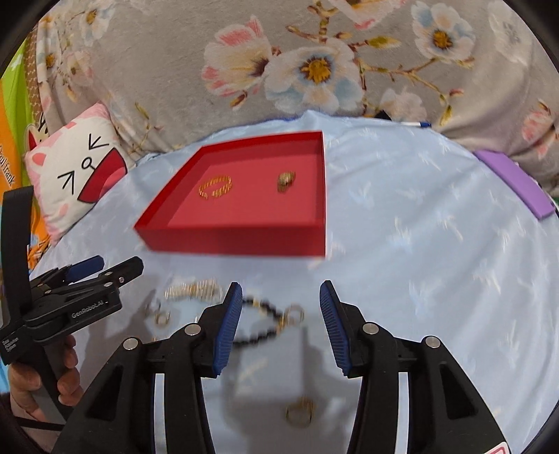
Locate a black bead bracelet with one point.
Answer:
(265,324)

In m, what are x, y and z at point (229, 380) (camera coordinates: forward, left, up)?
(0.144, 0.042, -0.119)

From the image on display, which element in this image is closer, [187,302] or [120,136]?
[187,302]

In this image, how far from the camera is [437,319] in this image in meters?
0.146

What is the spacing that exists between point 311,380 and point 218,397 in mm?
77

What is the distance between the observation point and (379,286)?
186mm

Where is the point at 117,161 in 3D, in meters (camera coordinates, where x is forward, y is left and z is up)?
(0.474, 0.480, 0.216)

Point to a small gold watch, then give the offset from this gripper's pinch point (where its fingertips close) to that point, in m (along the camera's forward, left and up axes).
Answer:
(285, 181), offset (0.181, -0.005, 0.115)

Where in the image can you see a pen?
(415, 124)

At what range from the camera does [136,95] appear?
40.4 cm

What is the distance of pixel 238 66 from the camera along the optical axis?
1.213ft

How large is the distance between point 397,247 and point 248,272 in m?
0.164

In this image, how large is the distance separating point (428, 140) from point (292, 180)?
0.304 m

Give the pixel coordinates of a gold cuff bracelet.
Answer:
[216,185]

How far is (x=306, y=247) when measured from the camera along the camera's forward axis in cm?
21.1

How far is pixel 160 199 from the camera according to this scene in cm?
28.9

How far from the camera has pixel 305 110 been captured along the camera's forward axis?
0.457 meters

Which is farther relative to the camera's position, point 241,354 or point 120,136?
point 120,136

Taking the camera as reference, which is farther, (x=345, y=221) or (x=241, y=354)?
(x=345, y=221)

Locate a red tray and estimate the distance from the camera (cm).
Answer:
(237, 239), 21.8 cm

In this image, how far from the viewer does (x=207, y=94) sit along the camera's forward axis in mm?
430
